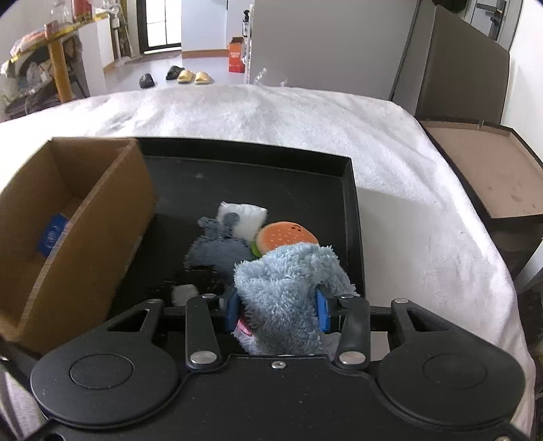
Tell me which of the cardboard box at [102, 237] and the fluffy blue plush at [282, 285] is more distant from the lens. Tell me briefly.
Farther: the cardboard box
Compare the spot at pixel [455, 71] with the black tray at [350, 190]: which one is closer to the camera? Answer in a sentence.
The black tray at [350, 190] is nearer the lens.
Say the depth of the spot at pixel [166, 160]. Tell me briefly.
About 31.7 cm from the camera.
